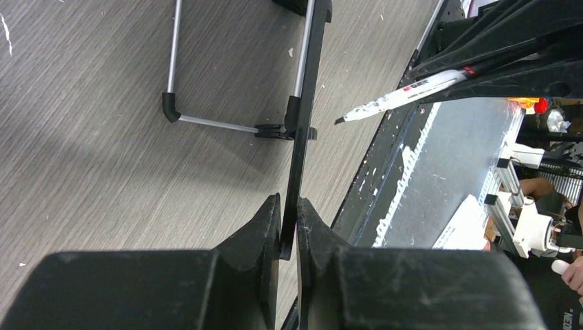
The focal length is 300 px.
| viewer distance to the white marker at (442, 80) | 17.7 cm |
| side shift to align with the white marker at (442, 80) | Right by 9.3 cm |
